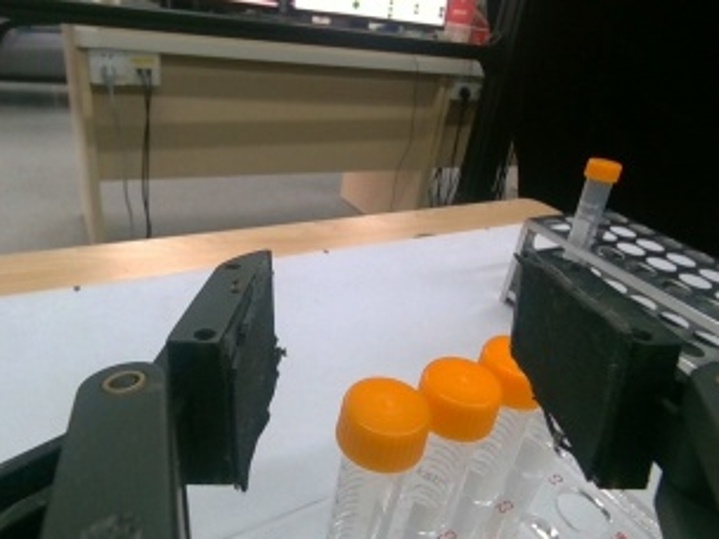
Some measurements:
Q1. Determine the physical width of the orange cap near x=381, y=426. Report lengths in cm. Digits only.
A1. 1.9

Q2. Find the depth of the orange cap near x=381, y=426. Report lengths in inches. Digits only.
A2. 4.4

